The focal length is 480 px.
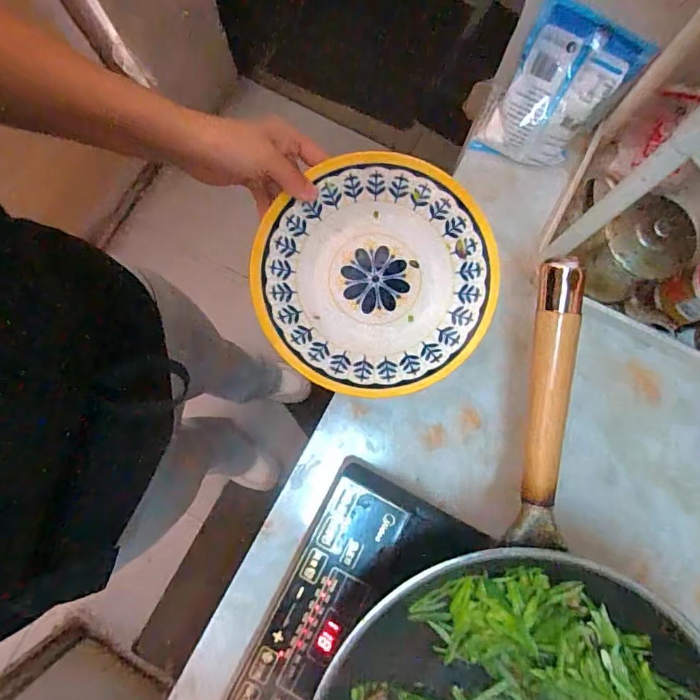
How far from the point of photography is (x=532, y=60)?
0.481 m

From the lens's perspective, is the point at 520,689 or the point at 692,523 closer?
the point at 520,689

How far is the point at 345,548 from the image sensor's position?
457 millimetres

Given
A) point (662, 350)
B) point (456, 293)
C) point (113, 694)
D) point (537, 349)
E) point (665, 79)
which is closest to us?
point (537, 349)

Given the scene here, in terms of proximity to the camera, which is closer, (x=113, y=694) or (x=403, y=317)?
(x=403, y=317)

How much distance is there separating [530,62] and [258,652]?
0.636m

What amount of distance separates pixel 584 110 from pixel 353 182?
28.8 centimetres

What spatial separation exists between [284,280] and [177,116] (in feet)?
0.472

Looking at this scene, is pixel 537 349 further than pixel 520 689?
No

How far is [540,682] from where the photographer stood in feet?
1.335

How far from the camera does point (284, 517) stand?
1.669 feet

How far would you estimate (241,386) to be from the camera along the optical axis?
3.547 ft

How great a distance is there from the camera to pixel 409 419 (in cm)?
52.8

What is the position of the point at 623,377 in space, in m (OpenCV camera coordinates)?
(0.294, 0.029, 0.511)

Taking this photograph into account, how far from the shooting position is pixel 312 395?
3.883ft

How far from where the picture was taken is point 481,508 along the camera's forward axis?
19.95 inches

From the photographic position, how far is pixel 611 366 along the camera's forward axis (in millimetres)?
510

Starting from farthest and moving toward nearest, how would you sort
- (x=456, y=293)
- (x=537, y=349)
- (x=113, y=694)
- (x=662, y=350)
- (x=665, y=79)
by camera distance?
(x=113, y=694) > (x=662, y=350) > (x=665, y=79) > (x=456, y=293) > (x=537, y=349)

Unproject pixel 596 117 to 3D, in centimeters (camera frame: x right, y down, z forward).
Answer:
(27.0, -25.5, 50.3)

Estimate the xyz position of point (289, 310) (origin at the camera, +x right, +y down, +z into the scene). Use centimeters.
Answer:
(-5.1, -3.4, 39.4)

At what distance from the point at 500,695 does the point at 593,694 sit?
0.076m

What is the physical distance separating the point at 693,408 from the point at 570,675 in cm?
29.5

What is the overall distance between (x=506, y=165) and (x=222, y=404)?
841 millimetres
